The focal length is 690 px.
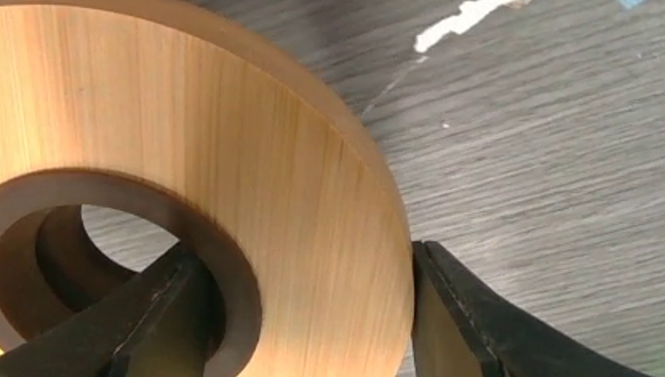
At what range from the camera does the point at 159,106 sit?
0.11 m

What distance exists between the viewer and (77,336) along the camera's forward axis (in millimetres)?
91

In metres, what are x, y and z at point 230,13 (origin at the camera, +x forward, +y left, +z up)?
(0.179, 0.027, 0.046)

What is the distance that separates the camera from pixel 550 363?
3.22 inches

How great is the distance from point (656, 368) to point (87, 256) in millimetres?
182

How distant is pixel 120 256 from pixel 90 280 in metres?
0.07

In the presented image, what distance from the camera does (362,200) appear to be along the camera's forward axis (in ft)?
0.39

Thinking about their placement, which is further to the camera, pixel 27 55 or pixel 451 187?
pixel 451 187

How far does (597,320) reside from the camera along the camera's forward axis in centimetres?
22.1

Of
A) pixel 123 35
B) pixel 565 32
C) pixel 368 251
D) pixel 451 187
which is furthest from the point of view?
pixel 451 187

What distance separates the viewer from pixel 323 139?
0.11m

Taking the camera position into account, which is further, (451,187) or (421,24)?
(451,187)

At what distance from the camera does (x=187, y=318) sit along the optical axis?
117 millimetres

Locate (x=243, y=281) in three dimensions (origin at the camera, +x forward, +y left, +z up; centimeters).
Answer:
(13.0, 1.7, -1.7)

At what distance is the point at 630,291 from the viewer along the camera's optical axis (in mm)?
213

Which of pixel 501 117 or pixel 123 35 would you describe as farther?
pixel 501 117

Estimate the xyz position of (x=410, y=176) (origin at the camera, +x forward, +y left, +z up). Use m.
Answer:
(0.200, -0.022, 0.004)

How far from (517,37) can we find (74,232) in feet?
0.39

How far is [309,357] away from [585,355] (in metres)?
0.07

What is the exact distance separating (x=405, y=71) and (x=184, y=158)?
0.276 ft

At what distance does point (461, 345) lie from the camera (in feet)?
0.30

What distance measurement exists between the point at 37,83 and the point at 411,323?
83mm

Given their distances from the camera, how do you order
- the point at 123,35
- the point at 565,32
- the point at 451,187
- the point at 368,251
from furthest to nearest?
the point at 451,187, the point at 565,32, the point at 368,251, the point at 123,35
